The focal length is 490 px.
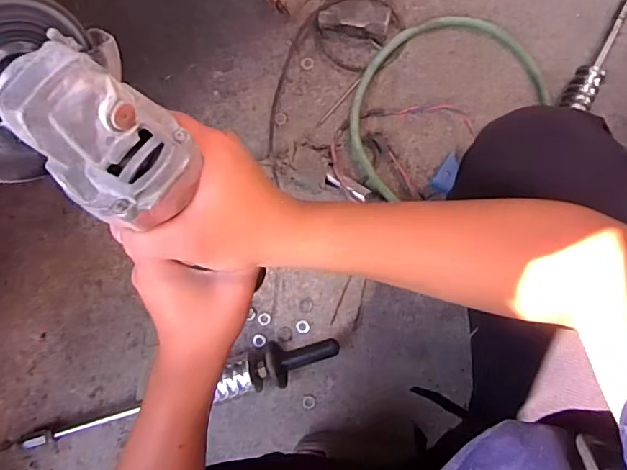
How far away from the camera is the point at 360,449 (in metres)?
0.81

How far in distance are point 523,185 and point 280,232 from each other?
9.69 inches

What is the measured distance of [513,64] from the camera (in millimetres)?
783

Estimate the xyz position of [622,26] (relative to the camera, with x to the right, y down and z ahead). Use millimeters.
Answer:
(505, -341, 760)

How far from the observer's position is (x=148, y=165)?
0.28 metres

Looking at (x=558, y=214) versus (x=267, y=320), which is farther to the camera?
(x=267, y=320)

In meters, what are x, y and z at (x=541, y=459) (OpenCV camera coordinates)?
(0.124, 0.121, 0.257)

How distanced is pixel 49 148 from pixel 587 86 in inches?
29.95

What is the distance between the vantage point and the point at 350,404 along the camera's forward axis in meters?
0.81

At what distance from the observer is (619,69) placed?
758 millimetres

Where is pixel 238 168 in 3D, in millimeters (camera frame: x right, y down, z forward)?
(-47, -43, 321)

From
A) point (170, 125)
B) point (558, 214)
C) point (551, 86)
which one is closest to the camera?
point (170, 125)

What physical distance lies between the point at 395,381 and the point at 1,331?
2.202 ft

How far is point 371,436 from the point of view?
0.80 m

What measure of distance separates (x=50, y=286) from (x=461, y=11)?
0.84 m

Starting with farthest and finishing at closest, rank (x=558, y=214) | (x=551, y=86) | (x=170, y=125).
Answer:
(x=551, y=86), (x=558, y=214), (x=170, y=125)

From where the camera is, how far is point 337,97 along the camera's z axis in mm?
830

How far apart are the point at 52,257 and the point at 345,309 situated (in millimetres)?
509

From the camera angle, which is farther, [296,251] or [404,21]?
[404,21]

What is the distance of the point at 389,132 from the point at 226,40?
31.9cm

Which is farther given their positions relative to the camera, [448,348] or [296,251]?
[448,348]

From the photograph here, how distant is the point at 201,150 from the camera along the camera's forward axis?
0.31 m

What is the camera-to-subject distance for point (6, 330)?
2.893ft
